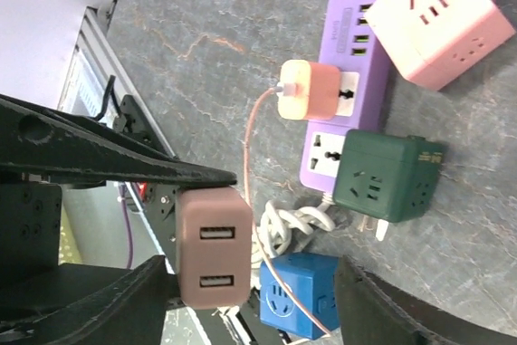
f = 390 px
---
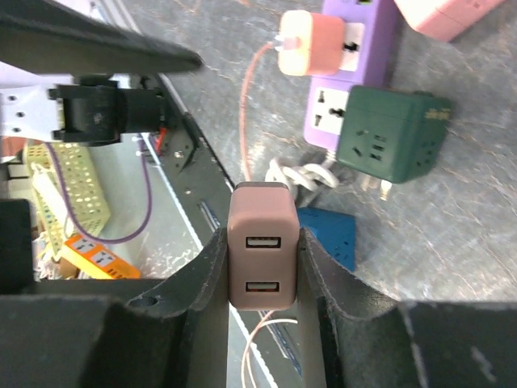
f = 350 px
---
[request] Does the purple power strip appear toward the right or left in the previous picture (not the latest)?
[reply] Right
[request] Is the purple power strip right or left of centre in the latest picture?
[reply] Right
